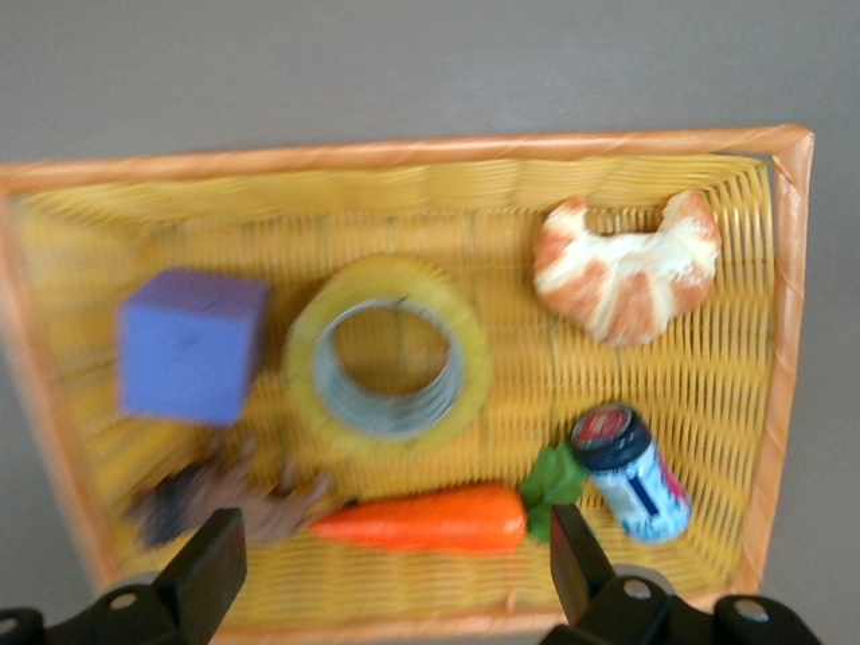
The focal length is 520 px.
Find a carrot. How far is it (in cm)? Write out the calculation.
Position in the image: (476, 520)
Edges: (320, 519), (526, 519)
Span in the image = 526 - 320 = 206 px
True span: about 13.7 cm
Distance = focal length * true span / span in the image = 520 * 13.7 / 206 = 34.6 cm
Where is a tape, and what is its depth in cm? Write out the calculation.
Position in the image: (363, 419)
Edges: (318, 433), (458, 293)
Span in the image = sqrt((458 - 318)^2 + (433 - 293)^2) = 198 px
True span: about 11.2 cm
Distance = focal length * true span / span in the image = 520 * 11.2 / 198 = 29.4 cm
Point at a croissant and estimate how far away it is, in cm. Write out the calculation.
Position in the image: (620, 285)
Edges: (535, 274), (713, 265)
Span in the image = sqrt((713 - 535)^2 + (274 - 265)^2) = 178 px
True span: about 9.3 cm
Distance = focal length * true span / span in the image = 520 * 9.3 / 178 = 27.2 cm
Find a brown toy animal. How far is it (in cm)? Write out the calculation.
Position in the image: (178, 507)
Edges: (136, 497), (327, 489)
Span in the image = sqrt((327 - 136)^2 + (497 - 489)^2) = 191 px
True span: about 11.1 cm
Distance = focal length * true span / span in the image = 520 * 11.1 / 191 = 30.2 cm
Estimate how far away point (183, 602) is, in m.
0.113
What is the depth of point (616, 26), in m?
0.284
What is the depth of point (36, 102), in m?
0.289
